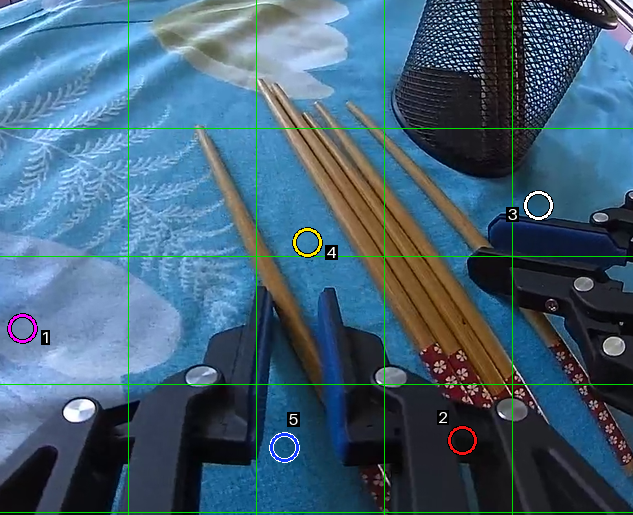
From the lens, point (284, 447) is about 111 mm away.
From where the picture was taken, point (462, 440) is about 72 mm away.
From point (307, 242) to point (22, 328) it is 108 mm.
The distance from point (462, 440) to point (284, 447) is 58 mm.
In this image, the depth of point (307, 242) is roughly 147 mm.
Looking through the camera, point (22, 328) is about 108 mm away.
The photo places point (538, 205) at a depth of 177 mm.
